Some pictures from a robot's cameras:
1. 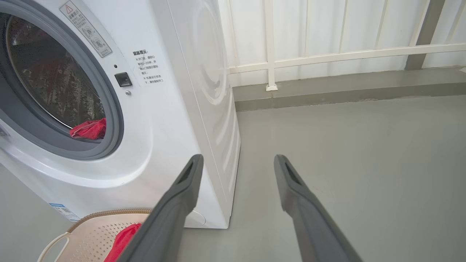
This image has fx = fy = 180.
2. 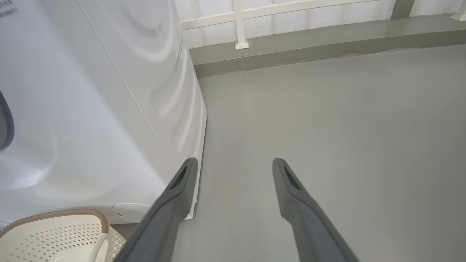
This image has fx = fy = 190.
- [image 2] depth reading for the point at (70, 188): 34.1 cm
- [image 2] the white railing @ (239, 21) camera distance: 106.5 cm
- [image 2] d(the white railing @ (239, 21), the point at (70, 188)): 106.3 cm
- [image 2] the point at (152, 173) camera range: 31.7 cm
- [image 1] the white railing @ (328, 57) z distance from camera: 112.4 cm
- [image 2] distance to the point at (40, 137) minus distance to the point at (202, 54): -89.6 cm
